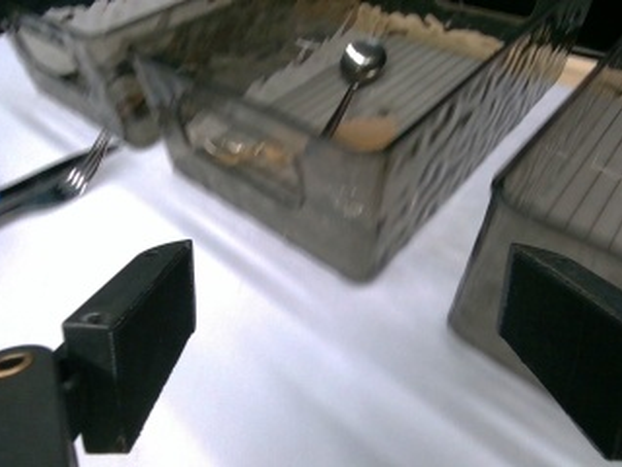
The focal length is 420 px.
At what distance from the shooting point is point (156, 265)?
82 mm

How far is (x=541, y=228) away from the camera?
120mm

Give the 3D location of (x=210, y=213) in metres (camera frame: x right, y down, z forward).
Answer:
(-0.056, -0.011, 0.235)

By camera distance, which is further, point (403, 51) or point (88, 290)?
point (403, 51)

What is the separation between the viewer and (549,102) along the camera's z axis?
292 millimetres

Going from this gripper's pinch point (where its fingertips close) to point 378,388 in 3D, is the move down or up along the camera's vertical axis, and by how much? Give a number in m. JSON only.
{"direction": "down", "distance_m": 0.053}

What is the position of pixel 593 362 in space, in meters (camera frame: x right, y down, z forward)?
(0.048, 0.022, 0.073)

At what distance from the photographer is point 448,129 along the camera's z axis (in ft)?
0.58

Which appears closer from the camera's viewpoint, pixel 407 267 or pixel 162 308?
pixel 162 308

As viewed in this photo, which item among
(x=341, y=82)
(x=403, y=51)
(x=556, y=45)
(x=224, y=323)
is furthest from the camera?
(x=403, y=51)

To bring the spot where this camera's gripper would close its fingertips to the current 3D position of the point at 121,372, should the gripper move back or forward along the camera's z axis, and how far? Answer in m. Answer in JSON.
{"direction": "back", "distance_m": 0.048}

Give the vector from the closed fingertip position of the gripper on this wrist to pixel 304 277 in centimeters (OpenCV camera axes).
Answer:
(-1.0, 1.4, 8.9)

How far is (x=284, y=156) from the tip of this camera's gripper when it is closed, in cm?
7.2

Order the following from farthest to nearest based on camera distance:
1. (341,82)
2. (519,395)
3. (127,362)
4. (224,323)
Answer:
(341,82)
(224,323)
(519,395)
(127,362)

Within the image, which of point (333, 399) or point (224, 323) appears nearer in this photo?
point (333, 399)

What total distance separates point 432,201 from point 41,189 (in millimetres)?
227

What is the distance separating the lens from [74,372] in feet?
0.21

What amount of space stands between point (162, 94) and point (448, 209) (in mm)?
159

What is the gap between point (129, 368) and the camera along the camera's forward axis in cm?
6.7

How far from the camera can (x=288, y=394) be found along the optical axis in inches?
6.46

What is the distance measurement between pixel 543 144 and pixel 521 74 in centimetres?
9.2

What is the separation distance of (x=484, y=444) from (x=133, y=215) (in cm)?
20.4

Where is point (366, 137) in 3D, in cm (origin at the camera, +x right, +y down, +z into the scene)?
(3.4, -5.8, 25.7)

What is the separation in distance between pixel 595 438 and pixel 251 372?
0.406ft

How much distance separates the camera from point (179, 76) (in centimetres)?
18.7

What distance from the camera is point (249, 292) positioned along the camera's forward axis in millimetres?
197

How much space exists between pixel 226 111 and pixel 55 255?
12.5 centimetres
